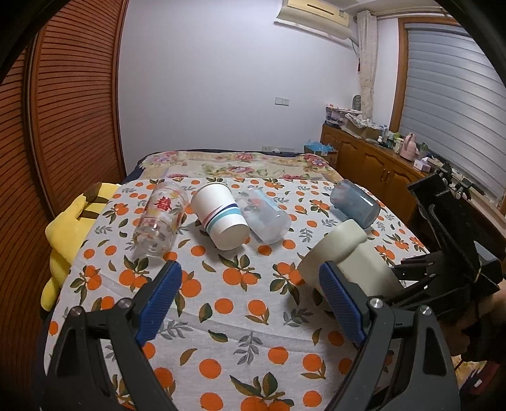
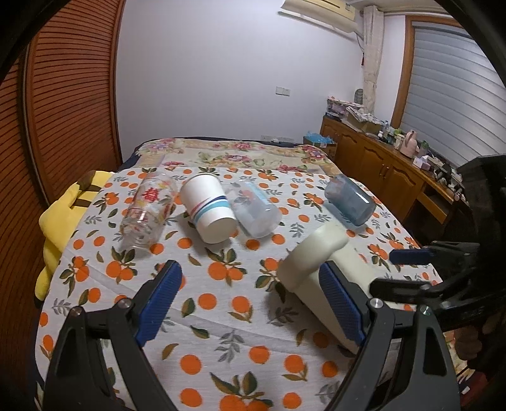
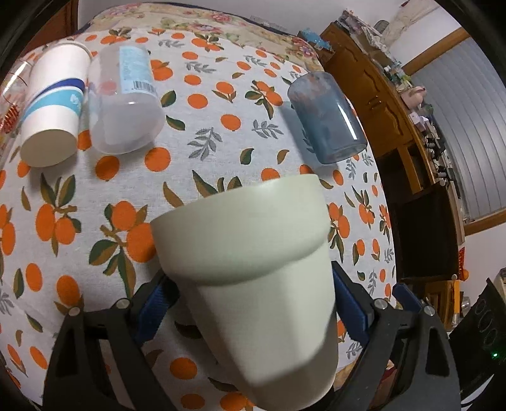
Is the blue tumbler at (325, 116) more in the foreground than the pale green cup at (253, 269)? no
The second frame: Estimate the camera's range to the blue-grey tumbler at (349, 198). I'd estimate 13.2 inches.
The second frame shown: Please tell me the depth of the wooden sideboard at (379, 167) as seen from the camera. The camera is 54.1 inches from the wooden sideboard at (379, 167).
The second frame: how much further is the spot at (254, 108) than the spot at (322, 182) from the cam Around 59.0 inches deeper.
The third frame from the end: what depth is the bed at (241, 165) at I'd say 49.4 inches.
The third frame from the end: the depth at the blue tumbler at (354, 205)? It's about 13.4 inches away.
